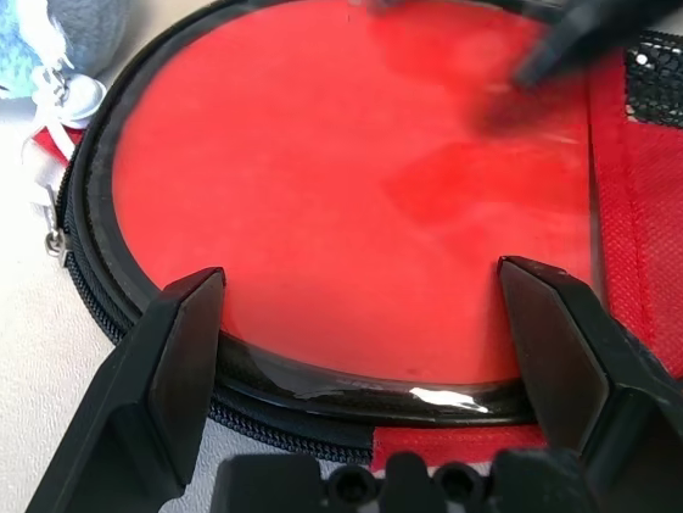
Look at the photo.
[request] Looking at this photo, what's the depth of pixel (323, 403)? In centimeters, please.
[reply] It's about 11 cm away.
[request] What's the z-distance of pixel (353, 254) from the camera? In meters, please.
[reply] I'd say 0.13 m.
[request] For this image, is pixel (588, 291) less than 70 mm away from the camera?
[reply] No
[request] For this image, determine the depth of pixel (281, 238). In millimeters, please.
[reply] The camera is 133 mm from pixel (281, 238).
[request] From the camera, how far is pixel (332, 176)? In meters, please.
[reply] Depth: 0.14 m.
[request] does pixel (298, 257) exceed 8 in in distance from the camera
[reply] No
